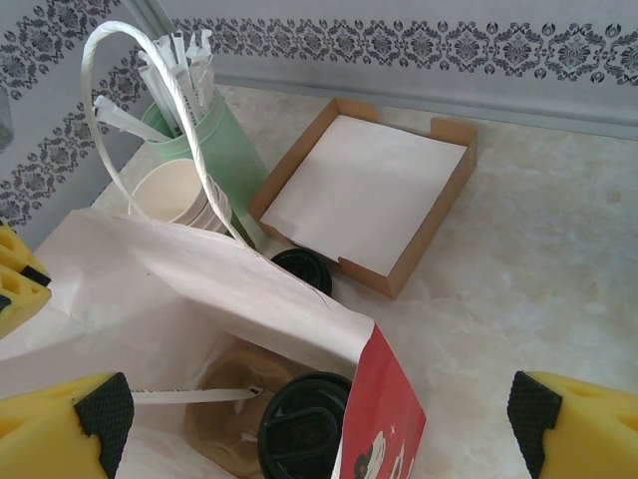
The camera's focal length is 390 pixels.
Camera-to-spot at (189,50) range?
=> 43.6cm.
How far away does the spot at (165,210) sit from the point where this was shot?
=> 43.4cm.
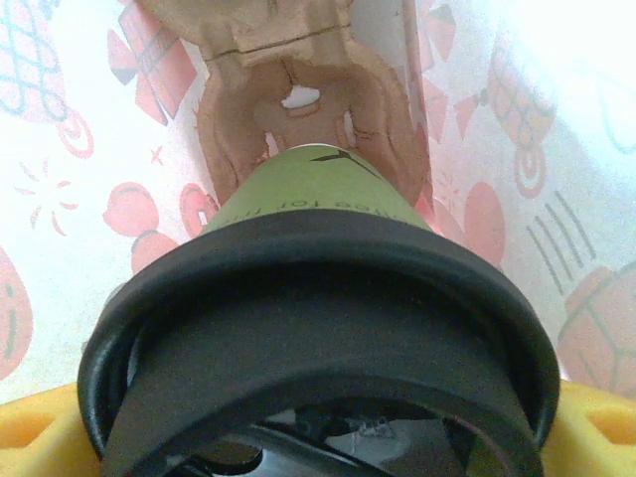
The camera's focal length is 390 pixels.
Camera-to-spot at (275,379) range?
=> 4.8cm.
How far away does the spot at (290,29) sit from the point where this was shot?
=> 15.8cm.
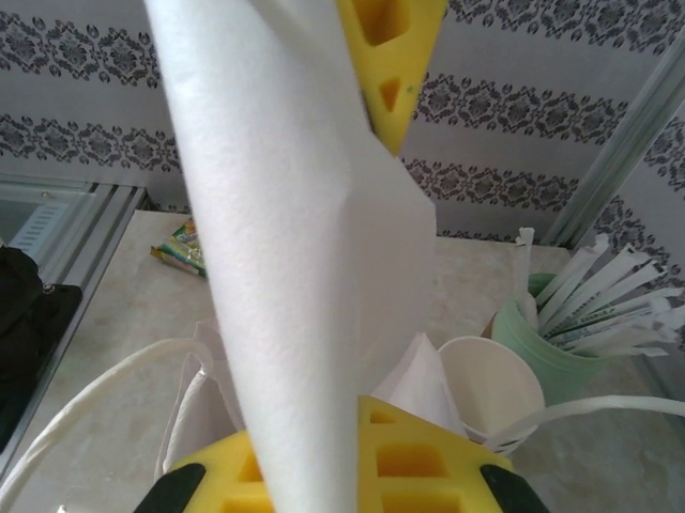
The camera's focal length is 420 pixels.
Camera-to-spot at (513,455) range?
=> 44.6cm.
How far away does the spot at (26,70) sit from the point where this was shot?
=> 53.1cm.
